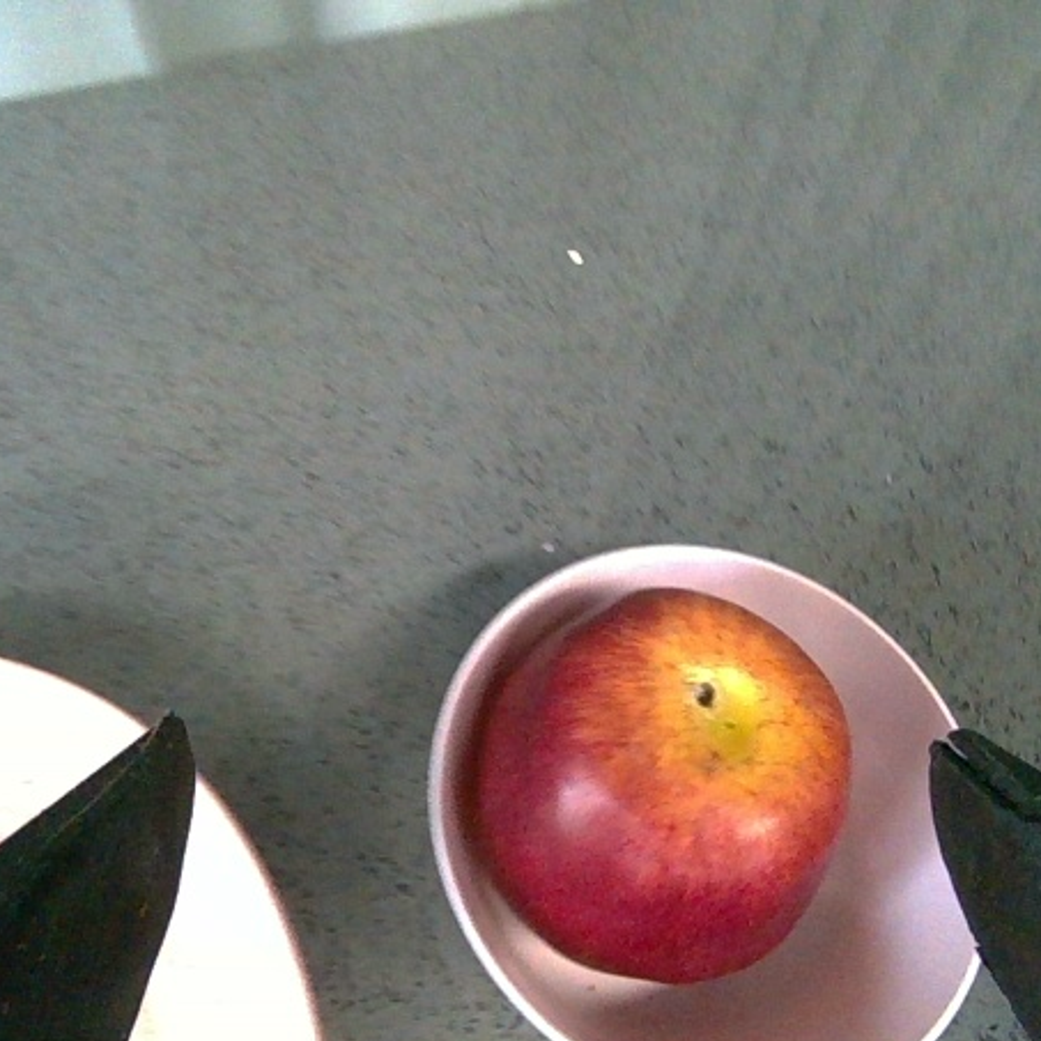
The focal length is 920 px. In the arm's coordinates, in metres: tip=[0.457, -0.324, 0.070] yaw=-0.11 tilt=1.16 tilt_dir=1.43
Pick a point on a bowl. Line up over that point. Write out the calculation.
Bowl: at (835, 1012)
Going straight down, the gripper lands at: (467, 958)
Error right in the image: about 0.076 m
Error up in the image: about -0.007 m
Image right, in the arm's axes = (cos(yaw), sin(yaw)) = (cos(-0.11), sin(-0.11)) = (0.994, -0.110)
Image up, in the arm's axes = (-sin(yaw), cos(yaw)) = (0.110, 0.994)
Move = error right * image right + error up * image up = 0.076 * (0.994, -0.110) + (-0.007) * (0.110, 0.994) = (0.075, -0.015) m
Target = tip + move = (0.457, -0.324) + (0.075, -0.015) = (0.532, -0.339) m
Length of the move = sqrt(0.075^2 + (-0.015)^2) = 0.076 m
Already lined up (within 0.02 m)? 0.076 >= 0.02, so no
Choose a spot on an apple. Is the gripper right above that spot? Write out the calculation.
Apple: at (658, 798)
Going straight down, the gripper lands at: (467, 958)
Error right in the image: about 0.033 m
Error up in the image: about 0.024 m
Image right, in the arm's axes = (cos(yaw), sin(yaw)) = (cos(-0.11), sin(-0.11)) = (0.994, -0.110)
Image up, in the arm's axes = (-sin(yaw), cos(yaw)) = (0.110, 0.994)
Move = error right * image right + error up * image up = 0.033 * (0.994, -0.110) + 0.024 * (0.110, 0.994) = (0.035, 0.020) m
Target = tip + move = (0.457, -0.324) + (0.035, 0.020) = (0.492, -0.304) m
Length of the move = sqrt(0.035^2 + 0.020^2) = 0.040 m
Lined up (within 0.02 m)? 0.040 >= 0.02, so no
